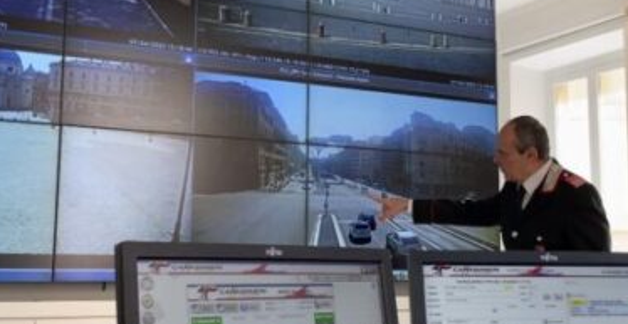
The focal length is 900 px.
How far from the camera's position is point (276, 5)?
3641 mm

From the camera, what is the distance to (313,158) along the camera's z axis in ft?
12.0

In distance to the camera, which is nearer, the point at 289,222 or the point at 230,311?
the point at 230,311

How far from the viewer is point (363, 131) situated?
3.71 metres

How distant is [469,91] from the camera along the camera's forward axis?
12.7 feet

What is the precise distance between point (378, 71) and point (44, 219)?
1451mm

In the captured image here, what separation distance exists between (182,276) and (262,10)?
2.44m

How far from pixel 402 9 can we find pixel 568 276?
2421 mm

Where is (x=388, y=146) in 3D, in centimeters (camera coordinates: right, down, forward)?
(31, -6, 374)

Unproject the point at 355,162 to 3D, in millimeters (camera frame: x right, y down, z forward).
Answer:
(172, 0, 3712)

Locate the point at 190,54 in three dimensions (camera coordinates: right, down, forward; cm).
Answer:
(-47, -41, 344)

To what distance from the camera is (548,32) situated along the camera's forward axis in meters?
10.0

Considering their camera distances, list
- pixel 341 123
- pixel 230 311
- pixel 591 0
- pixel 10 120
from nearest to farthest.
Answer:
pixel 230 311 < pixel 10 120 < pixel 341 123 < pixel 591 0

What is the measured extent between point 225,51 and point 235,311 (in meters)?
2.31

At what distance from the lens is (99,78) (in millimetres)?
3252

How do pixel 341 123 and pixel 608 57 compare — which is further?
pixel 608 57

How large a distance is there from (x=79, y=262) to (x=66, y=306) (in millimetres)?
539

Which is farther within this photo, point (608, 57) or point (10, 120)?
point (608, 57)

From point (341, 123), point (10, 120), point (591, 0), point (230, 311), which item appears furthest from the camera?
point (591, 0)

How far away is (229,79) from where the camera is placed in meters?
3.50

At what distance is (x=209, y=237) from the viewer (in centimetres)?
346

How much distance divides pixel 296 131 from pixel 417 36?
0.69 metres

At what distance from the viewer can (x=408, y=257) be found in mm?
1463
